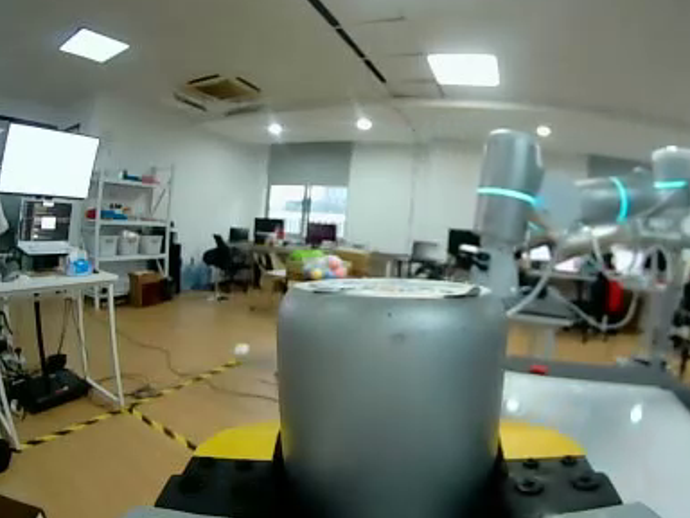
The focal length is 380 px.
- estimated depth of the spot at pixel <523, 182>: 57 cm
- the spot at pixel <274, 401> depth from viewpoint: 220 cm
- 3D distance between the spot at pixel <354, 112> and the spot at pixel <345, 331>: 477 cm
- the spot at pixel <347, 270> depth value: 244 cm
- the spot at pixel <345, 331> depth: 7 cm
